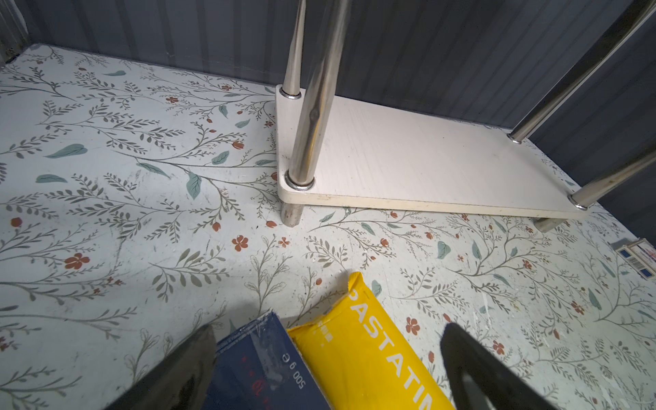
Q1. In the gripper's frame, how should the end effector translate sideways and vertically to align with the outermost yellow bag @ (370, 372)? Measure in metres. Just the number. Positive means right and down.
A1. (0.034, 0.104)

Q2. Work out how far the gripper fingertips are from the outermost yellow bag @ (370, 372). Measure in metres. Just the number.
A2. 0.119

